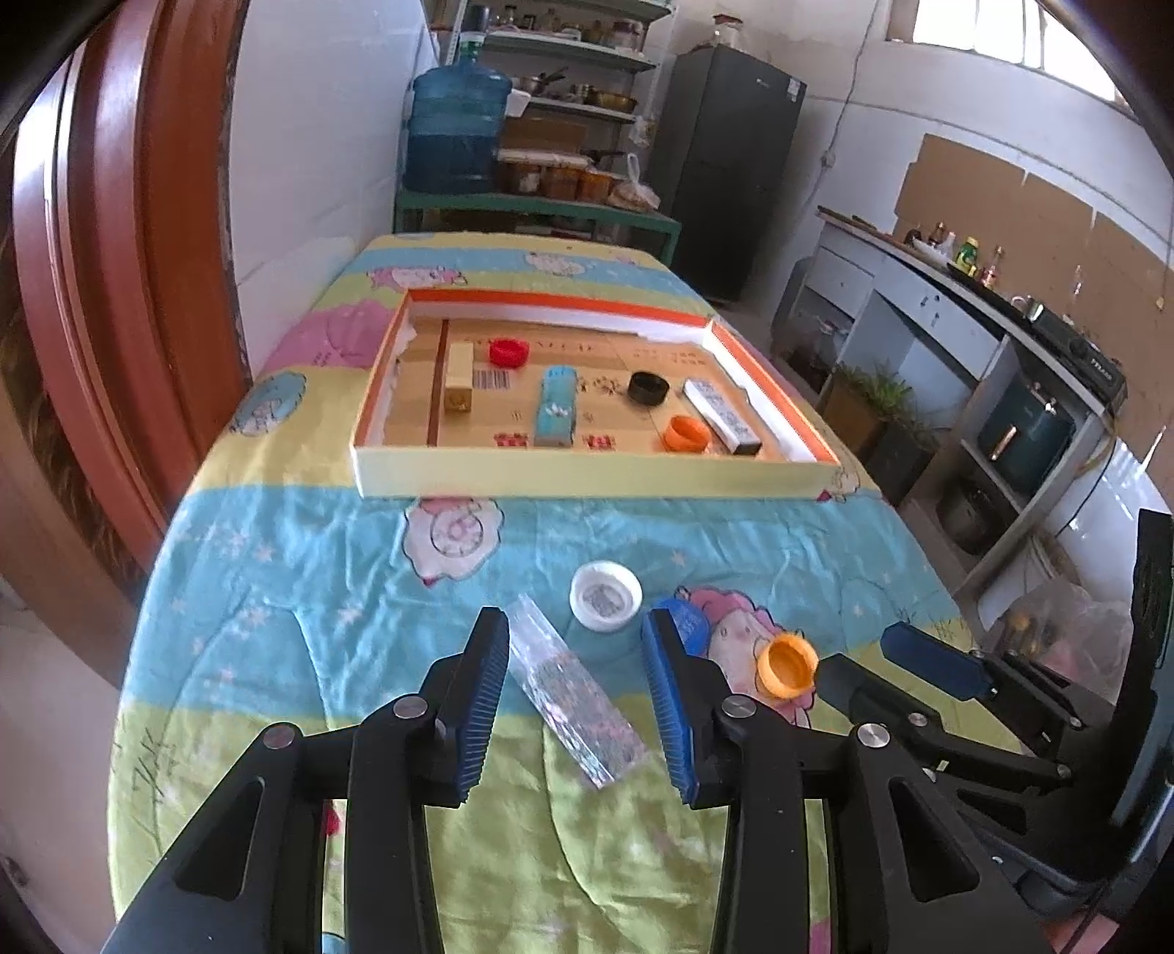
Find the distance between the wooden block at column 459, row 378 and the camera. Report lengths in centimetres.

27.5 centimetres.

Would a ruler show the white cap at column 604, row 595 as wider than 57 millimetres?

No.

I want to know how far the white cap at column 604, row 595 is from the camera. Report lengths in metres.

0.197 metres.

